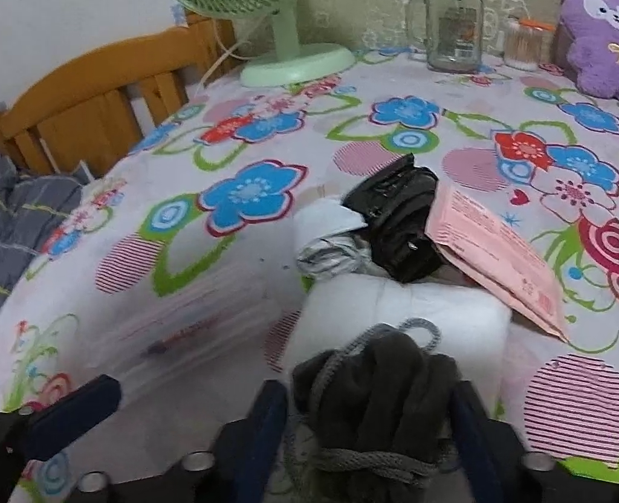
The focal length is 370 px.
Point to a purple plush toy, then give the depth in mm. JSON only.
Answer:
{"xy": [608, 40], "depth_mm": 318}

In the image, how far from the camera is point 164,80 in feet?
2.195

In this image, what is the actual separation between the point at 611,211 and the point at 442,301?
17.4cm

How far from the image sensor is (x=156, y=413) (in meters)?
0.160

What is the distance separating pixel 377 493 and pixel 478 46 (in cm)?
49.9

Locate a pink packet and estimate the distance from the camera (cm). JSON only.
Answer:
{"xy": [497, 248], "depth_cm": 14.2}

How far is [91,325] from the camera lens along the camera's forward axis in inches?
8.39

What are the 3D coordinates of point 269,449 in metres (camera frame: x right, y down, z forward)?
(-0.012, 0.053, 0.091)

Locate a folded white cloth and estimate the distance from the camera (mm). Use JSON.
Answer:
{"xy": [399, 311], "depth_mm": 147}

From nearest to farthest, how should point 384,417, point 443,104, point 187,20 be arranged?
1. point 384,417
2. point 443,104
3. point 187,20

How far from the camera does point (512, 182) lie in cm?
23.8

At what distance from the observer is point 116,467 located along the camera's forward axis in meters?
0.142

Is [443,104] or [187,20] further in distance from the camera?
[187,20]

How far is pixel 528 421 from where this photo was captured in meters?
0.122

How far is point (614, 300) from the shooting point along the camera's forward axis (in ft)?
0.497

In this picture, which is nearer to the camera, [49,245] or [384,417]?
[384,417]

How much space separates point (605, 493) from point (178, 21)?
2.672 ft

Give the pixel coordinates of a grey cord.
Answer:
[368,460]

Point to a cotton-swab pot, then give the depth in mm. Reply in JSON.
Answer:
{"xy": [524, 45], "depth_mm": 414}

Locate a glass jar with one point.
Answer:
[452, 28]

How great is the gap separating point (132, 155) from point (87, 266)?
0.632ft

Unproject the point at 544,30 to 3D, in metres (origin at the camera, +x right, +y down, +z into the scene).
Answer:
(0.303, -0.322, 0.373)

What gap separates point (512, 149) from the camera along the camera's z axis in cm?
27.1
